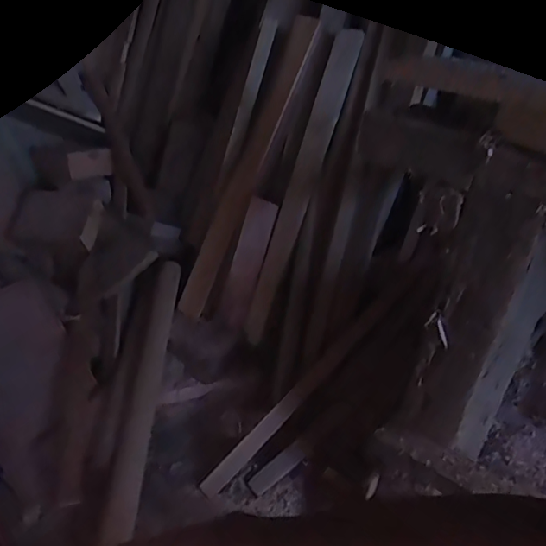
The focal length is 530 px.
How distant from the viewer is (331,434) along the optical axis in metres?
0.966

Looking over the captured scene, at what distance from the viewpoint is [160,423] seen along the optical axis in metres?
0.985

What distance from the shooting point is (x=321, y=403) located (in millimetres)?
984

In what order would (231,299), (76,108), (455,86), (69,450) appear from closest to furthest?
(455,86) < (69,450) < (231,299) < (76,108)

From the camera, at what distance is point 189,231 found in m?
1.162

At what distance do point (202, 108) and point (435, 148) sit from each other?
0.866 meters

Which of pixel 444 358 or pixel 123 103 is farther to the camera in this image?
pixel 123 103

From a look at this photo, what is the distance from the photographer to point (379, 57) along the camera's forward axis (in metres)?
0.996

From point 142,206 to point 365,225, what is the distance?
0.538 meters

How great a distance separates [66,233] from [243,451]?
1.861ft

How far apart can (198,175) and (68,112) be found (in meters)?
0.345

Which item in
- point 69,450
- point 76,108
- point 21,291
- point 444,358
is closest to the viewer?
point 444,358

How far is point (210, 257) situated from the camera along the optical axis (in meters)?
1.095

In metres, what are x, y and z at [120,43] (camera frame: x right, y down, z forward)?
(-0.382, -0.575, 1.338)

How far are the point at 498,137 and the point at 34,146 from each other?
1.230m

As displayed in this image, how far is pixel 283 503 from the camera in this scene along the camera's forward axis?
867 mm

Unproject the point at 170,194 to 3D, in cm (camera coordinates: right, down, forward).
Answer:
(-23.9, -18.3, 124.7)

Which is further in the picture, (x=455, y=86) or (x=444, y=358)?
(x=444, y=358)

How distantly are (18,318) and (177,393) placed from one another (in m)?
0.315

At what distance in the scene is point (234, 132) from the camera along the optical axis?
1124 mm

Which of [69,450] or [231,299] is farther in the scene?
[231,299]

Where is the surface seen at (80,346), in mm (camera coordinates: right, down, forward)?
(-349, 134, 969)

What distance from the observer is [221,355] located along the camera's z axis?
1078mm
